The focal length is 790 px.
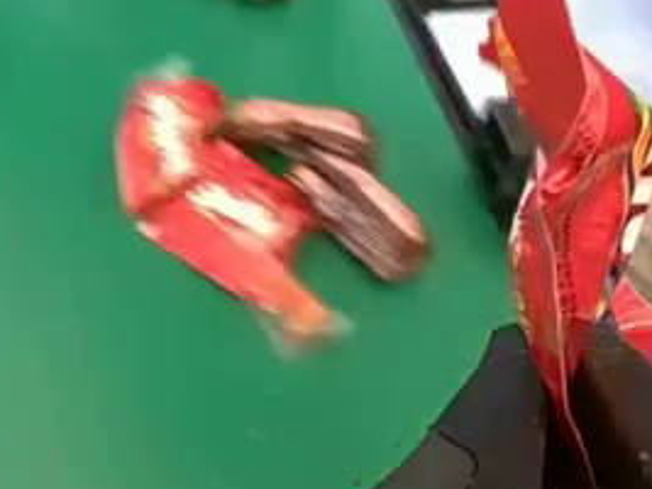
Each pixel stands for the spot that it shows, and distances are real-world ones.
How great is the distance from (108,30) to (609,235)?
491mm

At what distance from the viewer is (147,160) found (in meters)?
0.430

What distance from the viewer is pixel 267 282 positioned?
0.404 meters

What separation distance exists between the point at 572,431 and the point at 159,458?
298 mm

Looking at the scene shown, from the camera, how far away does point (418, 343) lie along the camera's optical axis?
0.396 meters

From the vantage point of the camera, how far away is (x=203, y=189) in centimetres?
42.7

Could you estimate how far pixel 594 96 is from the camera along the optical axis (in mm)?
89

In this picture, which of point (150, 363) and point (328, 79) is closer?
point (150, 363)

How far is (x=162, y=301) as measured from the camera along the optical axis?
1.329 feet

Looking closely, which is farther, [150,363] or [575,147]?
[150,363]

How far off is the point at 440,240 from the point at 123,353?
0.173 m

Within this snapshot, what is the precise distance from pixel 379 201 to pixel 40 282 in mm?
171

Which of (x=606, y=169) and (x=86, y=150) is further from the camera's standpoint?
(x=86, y=150)

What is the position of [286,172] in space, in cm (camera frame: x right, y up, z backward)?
(-2.0, 4.1, -45.1)

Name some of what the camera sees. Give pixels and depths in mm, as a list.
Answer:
- red wrapper (567,150): 90 mm

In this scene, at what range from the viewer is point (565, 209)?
0.301 feet

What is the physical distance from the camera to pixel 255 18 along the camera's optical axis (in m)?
0.550

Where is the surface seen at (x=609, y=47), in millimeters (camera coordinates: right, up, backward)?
(727, 506, -1939)
